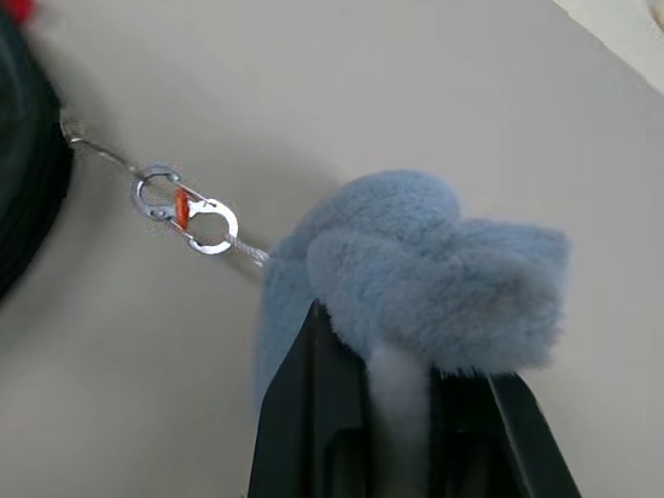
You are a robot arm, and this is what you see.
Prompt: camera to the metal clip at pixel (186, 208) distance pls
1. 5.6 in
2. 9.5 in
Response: 1.

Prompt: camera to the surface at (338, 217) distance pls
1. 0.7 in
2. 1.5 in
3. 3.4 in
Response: 3.

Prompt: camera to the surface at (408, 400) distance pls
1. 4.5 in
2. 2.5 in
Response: 2.

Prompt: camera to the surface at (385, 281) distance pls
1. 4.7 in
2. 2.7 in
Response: 2.

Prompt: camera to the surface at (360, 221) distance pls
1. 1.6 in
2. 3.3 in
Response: 2.

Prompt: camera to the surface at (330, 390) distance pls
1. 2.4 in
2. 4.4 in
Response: 1.

